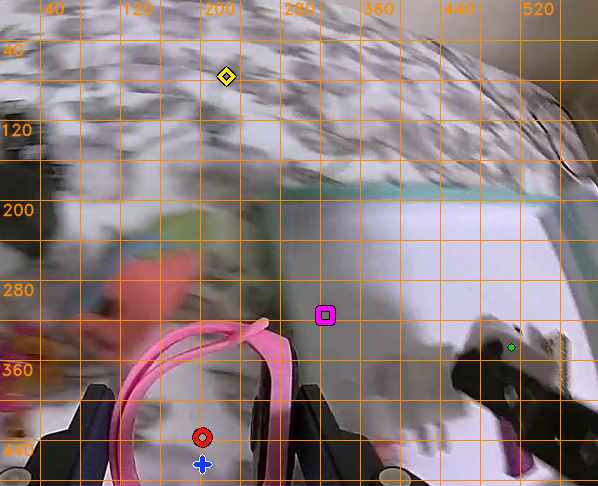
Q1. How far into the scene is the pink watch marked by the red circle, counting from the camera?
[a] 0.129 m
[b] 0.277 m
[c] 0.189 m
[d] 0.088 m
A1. [c] 0.189 m

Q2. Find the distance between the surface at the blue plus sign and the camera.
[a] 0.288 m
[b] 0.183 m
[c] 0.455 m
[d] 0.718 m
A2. [b] 0.183 m

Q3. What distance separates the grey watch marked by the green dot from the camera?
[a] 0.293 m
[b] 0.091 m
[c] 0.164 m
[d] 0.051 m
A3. [c] 0.164 m

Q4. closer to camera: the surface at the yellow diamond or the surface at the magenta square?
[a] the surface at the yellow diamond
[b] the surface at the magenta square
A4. [b] the surface at the magenta square

